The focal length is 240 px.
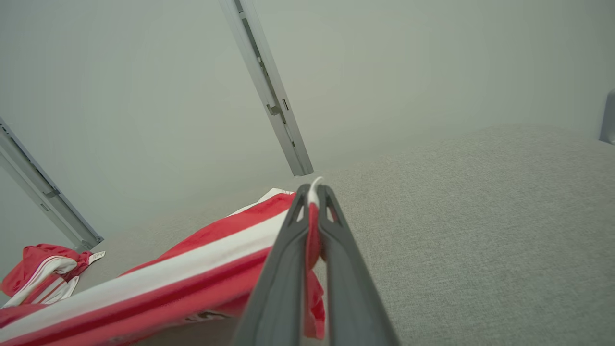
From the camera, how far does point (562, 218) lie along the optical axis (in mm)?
220

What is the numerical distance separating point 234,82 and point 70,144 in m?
0.72

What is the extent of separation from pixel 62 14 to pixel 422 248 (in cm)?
111.0

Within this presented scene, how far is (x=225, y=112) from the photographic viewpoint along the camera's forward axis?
76.7 cm

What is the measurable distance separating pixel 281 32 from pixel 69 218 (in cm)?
117.8

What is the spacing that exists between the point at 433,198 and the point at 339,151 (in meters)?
0.50

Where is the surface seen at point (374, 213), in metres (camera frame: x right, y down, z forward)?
(0.089, 0.055, 0.315)

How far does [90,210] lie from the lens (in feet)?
3.27

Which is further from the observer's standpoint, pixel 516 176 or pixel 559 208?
pixel 516 176

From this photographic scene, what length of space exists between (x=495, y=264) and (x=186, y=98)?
0.84m

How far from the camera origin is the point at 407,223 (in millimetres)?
280

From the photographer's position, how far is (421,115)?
0.71 meters

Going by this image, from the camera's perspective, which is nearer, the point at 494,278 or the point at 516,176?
the point at 494,278

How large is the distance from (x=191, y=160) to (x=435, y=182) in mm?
794

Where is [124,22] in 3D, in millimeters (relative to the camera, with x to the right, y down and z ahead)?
(-536, -440, 673)

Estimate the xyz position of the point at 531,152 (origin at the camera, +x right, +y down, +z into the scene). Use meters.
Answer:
(0.320, -0.028, 0.328)

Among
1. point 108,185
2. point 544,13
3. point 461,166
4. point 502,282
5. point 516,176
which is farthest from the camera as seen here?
point 108,185

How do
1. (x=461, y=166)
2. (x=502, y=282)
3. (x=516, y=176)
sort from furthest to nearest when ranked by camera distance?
(x=461, y=166) → (x=516, y=176) → (x=502, y=282)

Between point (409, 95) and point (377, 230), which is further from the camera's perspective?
point (409, 95)

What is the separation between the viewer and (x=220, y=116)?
775 millimetres

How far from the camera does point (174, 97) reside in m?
0.76

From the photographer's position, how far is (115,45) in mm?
705

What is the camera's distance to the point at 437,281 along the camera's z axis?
0.21 m
